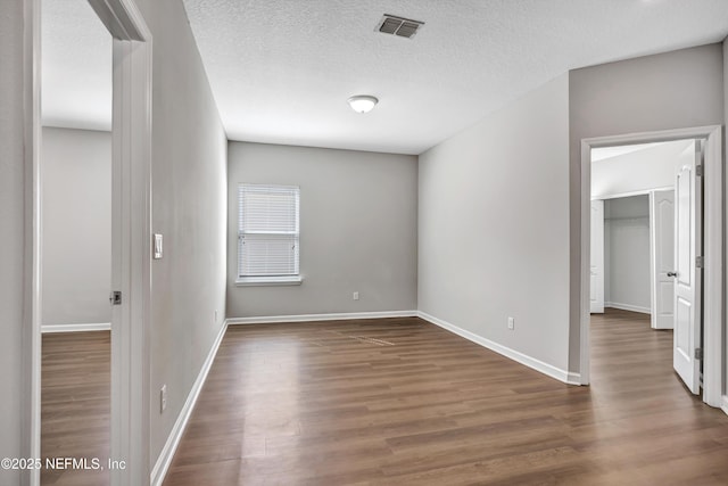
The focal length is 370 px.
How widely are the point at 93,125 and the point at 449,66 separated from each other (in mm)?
4734

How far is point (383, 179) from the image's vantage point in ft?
20.4

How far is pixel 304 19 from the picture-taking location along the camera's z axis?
2.57m

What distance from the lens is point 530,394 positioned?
298 cm

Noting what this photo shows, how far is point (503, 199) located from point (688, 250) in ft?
5.35

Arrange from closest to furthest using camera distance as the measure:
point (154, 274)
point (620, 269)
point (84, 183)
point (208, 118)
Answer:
point (154, 274) → point (208, 118) → point (84, 183) → point (620, 269)

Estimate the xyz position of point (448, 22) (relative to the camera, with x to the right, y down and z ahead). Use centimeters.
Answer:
(59, -153, 257)

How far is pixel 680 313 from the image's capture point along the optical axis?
335 centimetres

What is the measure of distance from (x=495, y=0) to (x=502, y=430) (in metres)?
2.73

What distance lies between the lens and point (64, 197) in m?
5.11

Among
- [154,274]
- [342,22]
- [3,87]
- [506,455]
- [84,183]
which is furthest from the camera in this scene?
[84,183]

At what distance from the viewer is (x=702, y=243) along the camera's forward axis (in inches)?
114

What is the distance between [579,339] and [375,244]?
3.49 m

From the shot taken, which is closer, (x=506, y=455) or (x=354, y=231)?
(x=506, y=455)

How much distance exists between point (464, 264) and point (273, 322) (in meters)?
2.95

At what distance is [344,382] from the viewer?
3.20m

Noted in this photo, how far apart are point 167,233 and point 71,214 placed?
435 cm

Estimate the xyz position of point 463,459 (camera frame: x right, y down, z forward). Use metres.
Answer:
(0.55, 1.20, 2.06)

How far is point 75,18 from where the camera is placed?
8.54ft

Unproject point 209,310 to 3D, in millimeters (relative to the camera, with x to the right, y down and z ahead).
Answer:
(-1543, 672, 3719)

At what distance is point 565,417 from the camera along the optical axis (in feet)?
8.43

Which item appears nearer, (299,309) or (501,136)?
(501,136)

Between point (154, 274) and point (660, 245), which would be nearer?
point (154, 274)
